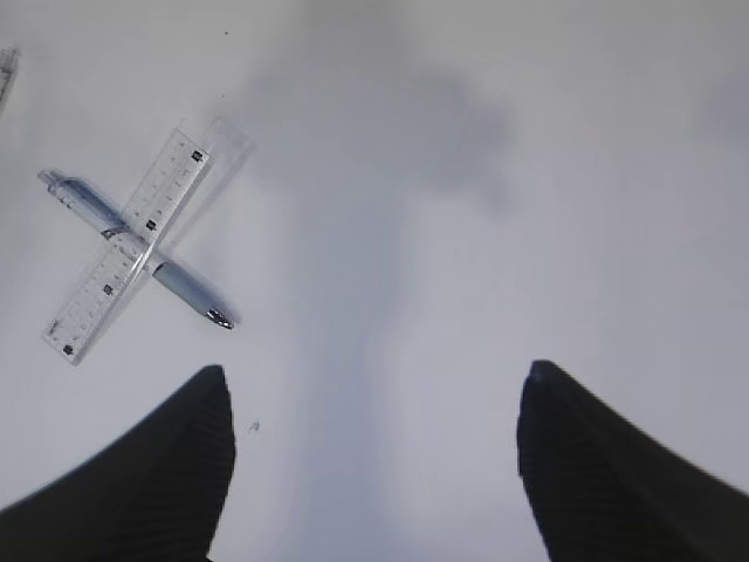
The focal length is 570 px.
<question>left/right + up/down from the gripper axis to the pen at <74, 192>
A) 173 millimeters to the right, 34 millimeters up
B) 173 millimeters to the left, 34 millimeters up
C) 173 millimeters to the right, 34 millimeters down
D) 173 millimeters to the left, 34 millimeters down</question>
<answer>D)</answer>
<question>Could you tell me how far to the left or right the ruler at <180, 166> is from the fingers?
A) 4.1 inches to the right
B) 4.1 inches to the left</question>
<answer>B)</answer>
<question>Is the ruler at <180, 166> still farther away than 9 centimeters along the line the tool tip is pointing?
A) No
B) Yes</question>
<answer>B)</answer>
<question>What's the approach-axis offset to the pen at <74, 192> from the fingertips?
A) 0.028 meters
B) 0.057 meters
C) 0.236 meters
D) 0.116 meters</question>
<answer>C)</answer>
